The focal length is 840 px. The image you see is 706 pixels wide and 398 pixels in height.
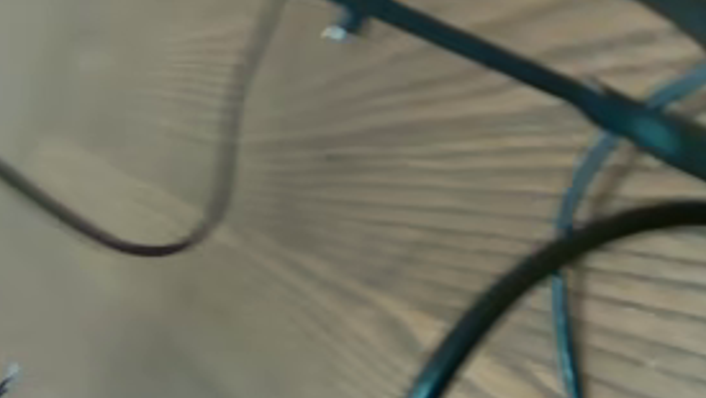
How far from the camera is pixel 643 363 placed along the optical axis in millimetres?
221

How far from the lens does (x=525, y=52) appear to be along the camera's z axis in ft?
0.953

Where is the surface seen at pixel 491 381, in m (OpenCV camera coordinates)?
(0.044, 0.057, 0.266)

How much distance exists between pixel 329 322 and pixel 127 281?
250 millimetres

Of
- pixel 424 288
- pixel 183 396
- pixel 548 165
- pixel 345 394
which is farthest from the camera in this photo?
pixel 183 396

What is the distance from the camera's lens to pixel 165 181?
0.550m

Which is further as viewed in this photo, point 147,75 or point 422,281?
point 147,75

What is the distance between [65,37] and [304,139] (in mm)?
589

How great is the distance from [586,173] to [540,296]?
0.040 m

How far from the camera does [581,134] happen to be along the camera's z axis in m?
0.259

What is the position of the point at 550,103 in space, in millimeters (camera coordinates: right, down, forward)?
(66, -32, 273)

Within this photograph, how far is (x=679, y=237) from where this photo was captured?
22.1cm

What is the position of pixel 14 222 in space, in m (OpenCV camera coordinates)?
(-0.344, 0.021, 0.875)

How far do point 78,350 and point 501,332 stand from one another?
40.7 centimetres

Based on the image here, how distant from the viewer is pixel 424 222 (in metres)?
0.313

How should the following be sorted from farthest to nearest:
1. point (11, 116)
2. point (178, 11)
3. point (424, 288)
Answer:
point (11, 116), point (178, 11), point (424, 288)

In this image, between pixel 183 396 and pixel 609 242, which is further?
pixel 183 396

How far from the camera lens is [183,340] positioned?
46.2 centimetres

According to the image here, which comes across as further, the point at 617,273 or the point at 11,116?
the point at 11,116

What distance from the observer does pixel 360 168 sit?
0.360 meters

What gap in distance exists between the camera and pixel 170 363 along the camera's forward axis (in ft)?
1.528

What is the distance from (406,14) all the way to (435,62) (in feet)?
0.127

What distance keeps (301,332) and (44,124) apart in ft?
2.005
